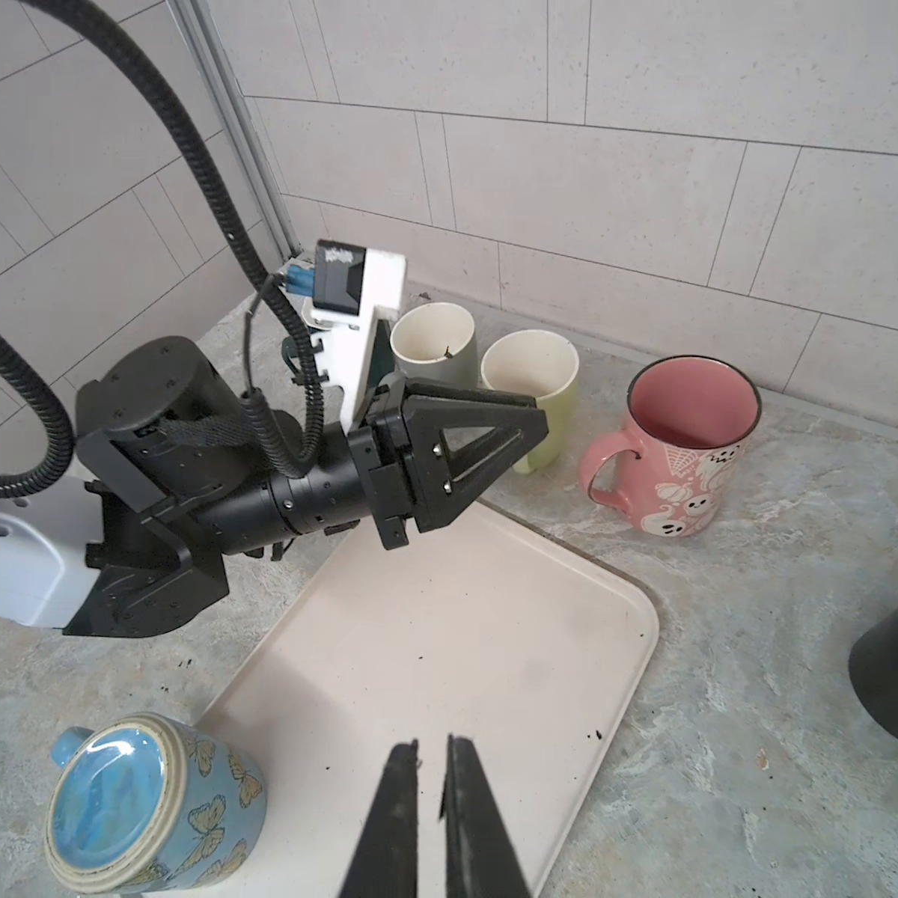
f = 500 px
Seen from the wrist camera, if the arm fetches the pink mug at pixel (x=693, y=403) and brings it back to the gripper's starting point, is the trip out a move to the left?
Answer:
No.
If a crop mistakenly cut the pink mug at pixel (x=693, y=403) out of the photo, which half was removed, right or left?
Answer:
Right.
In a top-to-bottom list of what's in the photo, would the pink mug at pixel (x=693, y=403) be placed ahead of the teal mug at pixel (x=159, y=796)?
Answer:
Yes.
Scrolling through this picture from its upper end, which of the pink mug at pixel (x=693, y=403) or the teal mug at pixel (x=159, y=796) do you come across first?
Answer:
The pink mug.
